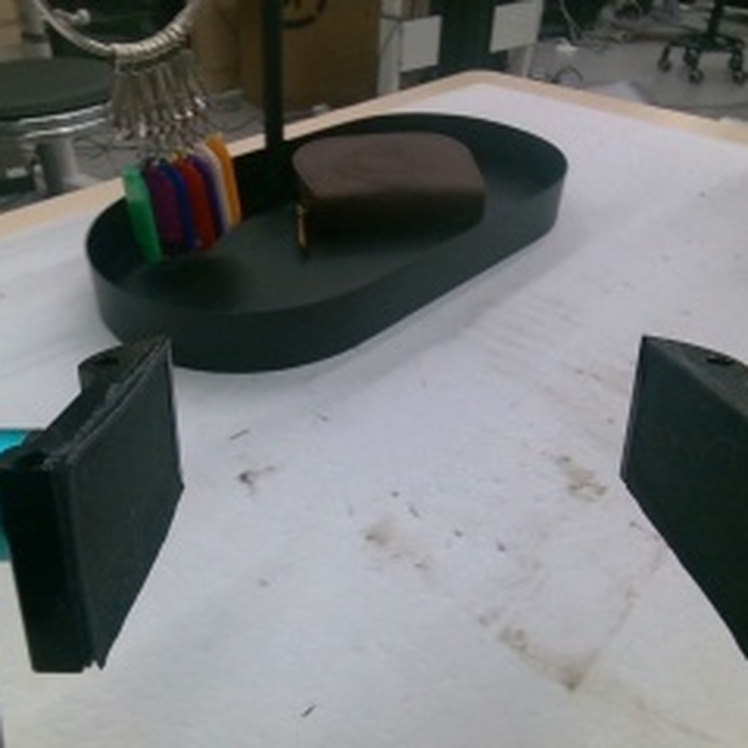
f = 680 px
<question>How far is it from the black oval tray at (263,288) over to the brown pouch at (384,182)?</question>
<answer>roughly 10 centimetres</answer>
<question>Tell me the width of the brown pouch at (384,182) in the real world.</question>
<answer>Around 10 centimetres across.</answer>
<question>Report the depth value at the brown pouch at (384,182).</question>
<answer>The camera is 38 centimetres from the brown pouch at (384,182).</answer>
